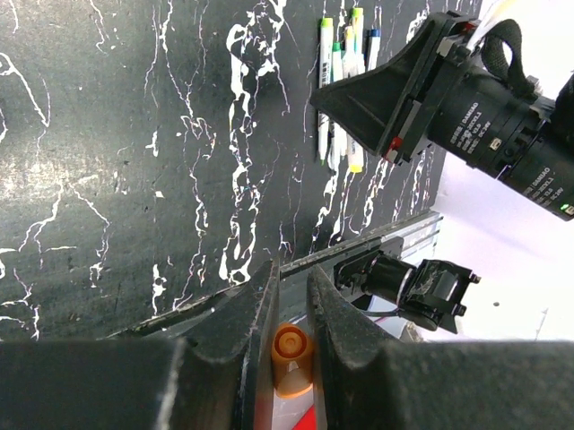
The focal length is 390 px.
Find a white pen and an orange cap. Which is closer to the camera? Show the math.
White pen: at (327, 22), depth ≈ 34.0 cm
Orange cap: at (292, 345), depth ≈ 10.4 cm
Comparison: 10.4 < 34.0
Answer: orange cap
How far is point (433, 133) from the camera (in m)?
0.262
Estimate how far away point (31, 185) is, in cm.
20.2
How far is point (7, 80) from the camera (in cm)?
18.1
